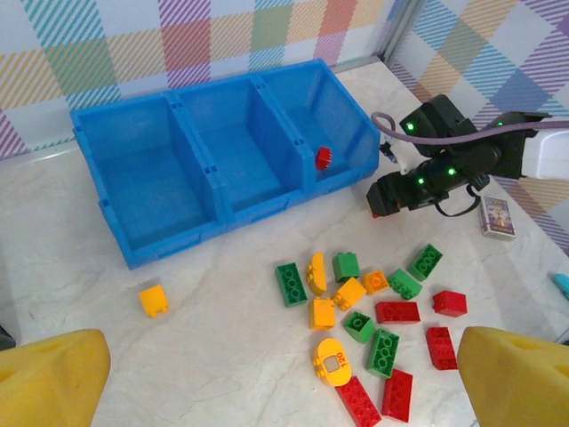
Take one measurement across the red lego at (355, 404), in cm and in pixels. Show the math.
Actual size: about 3.4 cm
Opposite edges: (347, 410), (368, 397)
Size in pixels = sqrt((368 - 347)^2 + (410 - 397)^2) = 25 px
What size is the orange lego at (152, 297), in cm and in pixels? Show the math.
Actual size: about 3.6 cm
Opposite edges: (149, 288), (159, 312)
Size in pixels = sqrt((159 - 149)^2 + (312 - 288)^2) = 26 px
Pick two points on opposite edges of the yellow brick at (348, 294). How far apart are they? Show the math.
Actual size: about 4.7 cm
Opposite edges: (338, 305), (359, 284)
Size in pixels = sqrt((359 - 338)^2 + (305 - 284)^2) = 30 px
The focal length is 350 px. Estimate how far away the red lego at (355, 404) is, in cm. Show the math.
Distance = focal length * actual size / size in pixels = 350 * 3.4 / 25 = 47.6 cm
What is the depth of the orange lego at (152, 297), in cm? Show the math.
Distance = focal length * actual size / size in pixels = 350 * 3.6 / 26 = 48.5 cm
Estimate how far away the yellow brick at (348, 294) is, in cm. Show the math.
Distance = focal length * actual size / size in pixels = 350 * 4.7 / 30 = 54.8 cm
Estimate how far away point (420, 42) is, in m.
0.874
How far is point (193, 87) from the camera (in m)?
0.583
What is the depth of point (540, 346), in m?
0.076
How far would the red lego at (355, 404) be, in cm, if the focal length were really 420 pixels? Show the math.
Distance = focal length * actual size / size in pixels = 420 * 3.4 / 25 = 57.1 cm
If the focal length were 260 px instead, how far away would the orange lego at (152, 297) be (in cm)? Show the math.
Distance = focal length * actual size / size in pixels = 260 * 3.6 / 26 = 36.0 cm
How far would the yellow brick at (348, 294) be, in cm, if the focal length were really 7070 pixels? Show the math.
Distance = focal length * actual size / size in pixels = 7070 * 4.7 / 30 = 1107.6 cm
